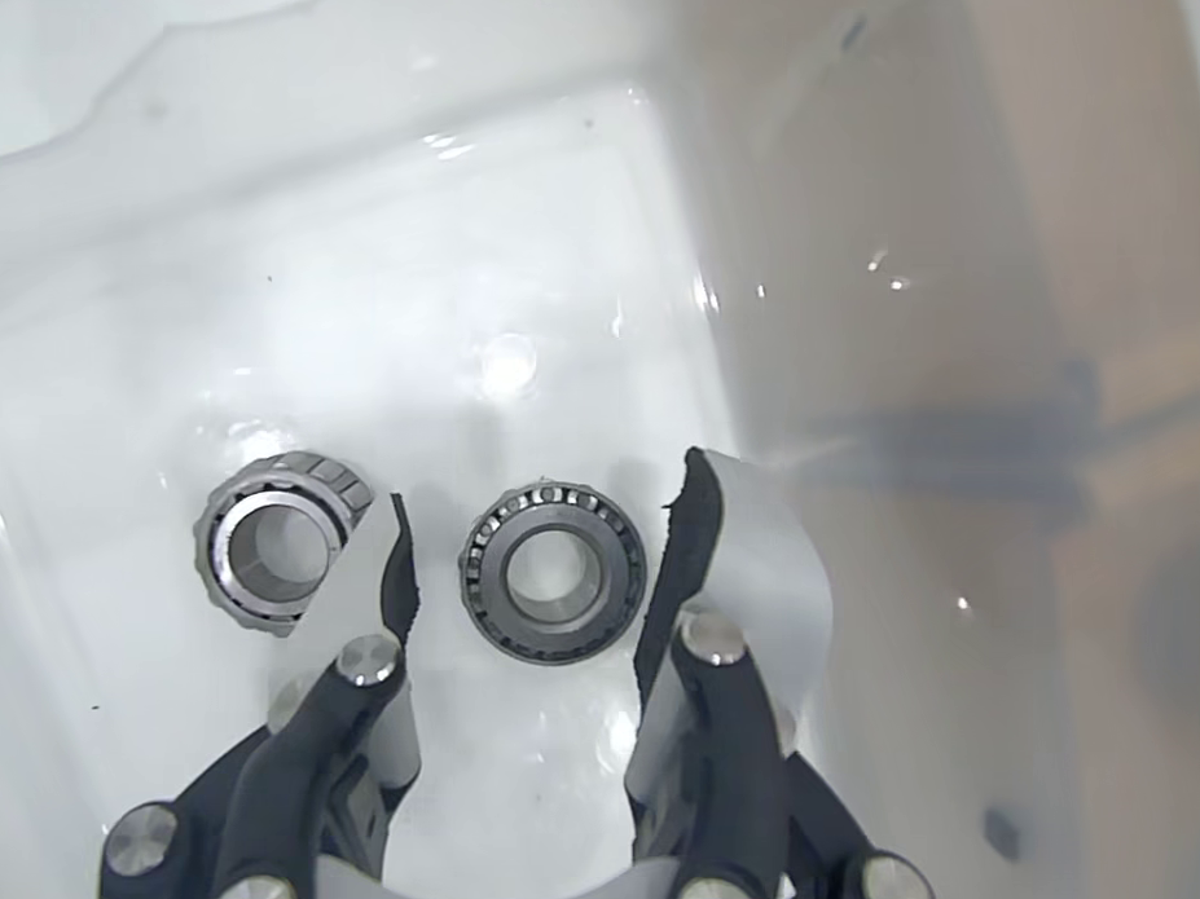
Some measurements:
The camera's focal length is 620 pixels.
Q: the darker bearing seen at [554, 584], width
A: Just about 3.9 centimetres.
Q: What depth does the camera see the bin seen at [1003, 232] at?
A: That's 6.6 centimetres.
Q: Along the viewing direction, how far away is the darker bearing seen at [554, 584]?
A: Looks like 13.2 centimetres.
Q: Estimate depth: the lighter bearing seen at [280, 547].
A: 13.2 centimetres.
